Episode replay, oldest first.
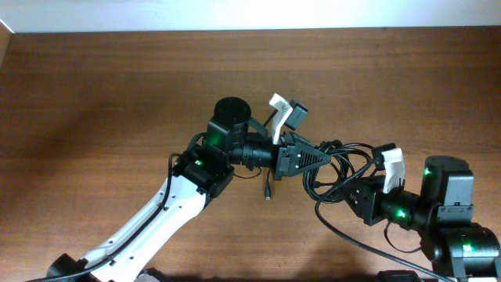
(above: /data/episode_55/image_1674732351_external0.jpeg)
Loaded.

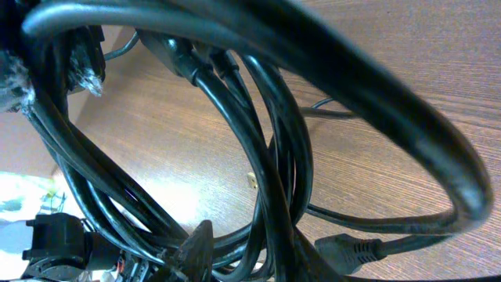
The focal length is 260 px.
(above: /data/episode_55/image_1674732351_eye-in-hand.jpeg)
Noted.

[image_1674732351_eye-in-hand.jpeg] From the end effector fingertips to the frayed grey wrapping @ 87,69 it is 0.075 m.
